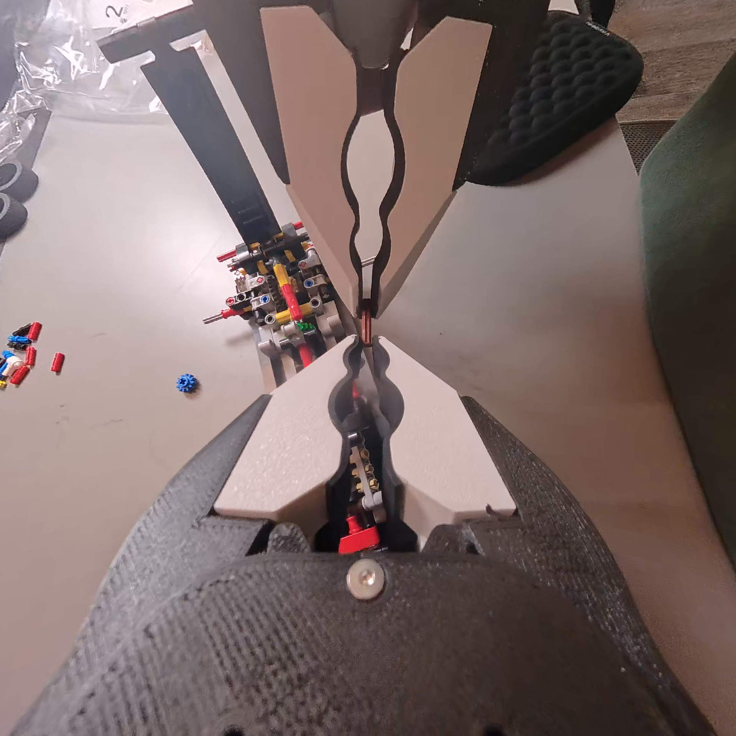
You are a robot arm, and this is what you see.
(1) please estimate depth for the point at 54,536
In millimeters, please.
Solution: 209 millimetres
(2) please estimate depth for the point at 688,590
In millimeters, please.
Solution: 161 millimetres
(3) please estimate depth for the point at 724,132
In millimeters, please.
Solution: 163 millimetres
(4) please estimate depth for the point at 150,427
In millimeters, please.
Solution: 225 millimetres
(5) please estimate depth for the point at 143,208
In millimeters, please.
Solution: 290 millimetres
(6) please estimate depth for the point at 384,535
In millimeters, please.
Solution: 182 millimetres
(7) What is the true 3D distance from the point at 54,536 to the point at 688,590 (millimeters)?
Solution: 383 millimetres
